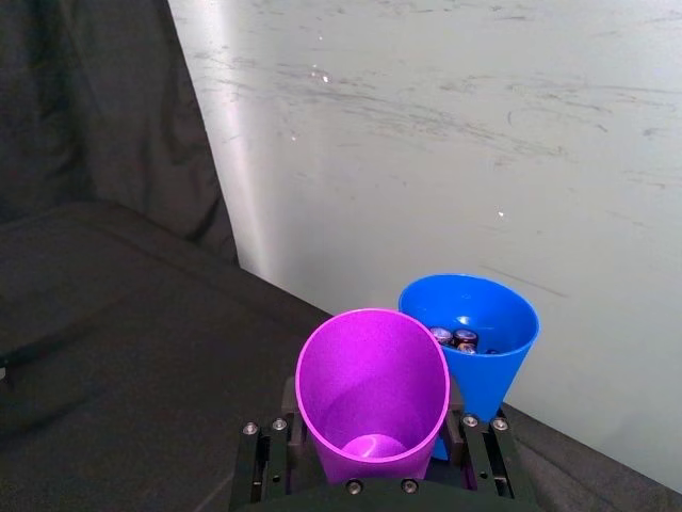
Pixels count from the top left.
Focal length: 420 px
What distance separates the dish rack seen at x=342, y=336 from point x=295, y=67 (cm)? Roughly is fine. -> can't see any dish rack
Find a purple cup. Give the pixel, then the depth in cm. -> x=372, y=389, 18 centimeters
Please compute the straight-line distance between point x=264, y=20 and point x=211, y=50. Answer in cm. Roughly is fine. -> 18 centimeters
Looking at this photo, what's the depth of the blue cup (cm)? Roughly is fine. -> 23 centimeters
Which has more distance from the camera: point x=110, y=21 or point x=244, y=126? -> point x=244, y=126
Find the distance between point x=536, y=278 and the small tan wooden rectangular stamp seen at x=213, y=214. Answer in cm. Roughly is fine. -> not visible
